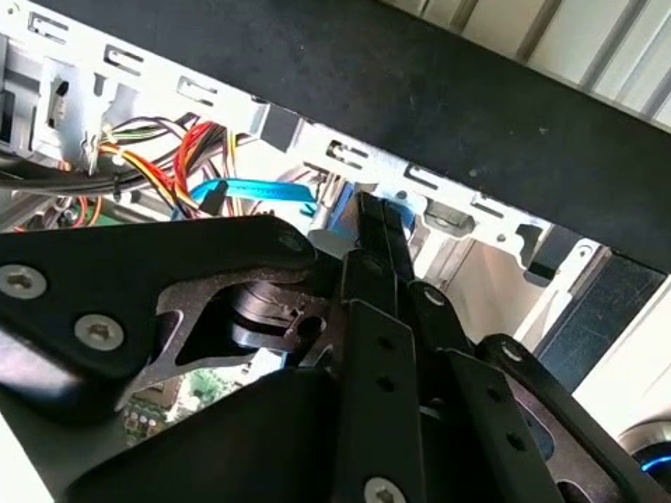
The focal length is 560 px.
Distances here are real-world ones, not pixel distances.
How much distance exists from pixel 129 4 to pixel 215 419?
0.12 meters

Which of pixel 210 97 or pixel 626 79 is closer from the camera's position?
pixel 210 97

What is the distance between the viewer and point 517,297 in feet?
0.83

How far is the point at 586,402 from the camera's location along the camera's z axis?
40.7 cm

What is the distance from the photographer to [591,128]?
0.15m

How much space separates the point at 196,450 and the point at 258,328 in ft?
0.15

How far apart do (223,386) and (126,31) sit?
0.30 metres

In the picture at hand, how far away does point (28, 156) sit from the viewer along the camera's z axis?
0.34 meters

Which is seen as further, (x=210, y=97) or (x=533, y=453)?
(x=210, y=97)

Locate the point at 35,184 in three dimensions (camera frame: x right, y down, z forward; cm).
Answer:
(-14.3, -3.2, 26.4)

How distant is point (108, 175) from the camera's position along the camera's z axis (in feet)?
0.98

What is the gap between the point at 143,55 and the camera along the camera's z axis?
0.512 feet

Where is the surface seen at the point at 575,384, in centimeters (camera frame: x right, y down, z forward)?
(8.1, 4.5, 18.6)

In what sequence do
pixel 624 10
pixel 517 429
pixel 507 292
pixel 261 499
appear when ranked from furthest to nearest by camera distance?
pixel 624 10, pixel 507 292, pixel 517 429, pixel 261 499

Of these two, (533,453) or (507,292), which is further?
(507,292)

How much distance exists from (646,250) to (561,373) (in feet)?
0.16

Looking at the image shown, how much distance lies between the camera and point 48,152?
288 millimetres

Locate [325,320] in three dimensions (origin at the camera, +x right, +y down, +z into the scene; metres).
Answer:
(-0.002, 0.015, 0.118)

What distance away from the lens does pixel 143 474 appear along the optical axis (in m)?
0.06

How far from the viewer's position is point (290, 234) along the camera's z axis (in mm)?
118

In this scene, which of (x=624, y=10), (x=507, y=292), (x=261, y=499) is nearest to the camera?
(x=261, y=499)

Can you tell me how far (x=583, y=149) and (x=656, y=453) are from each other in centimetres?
33.8

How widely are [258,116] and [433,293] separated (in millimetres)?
73
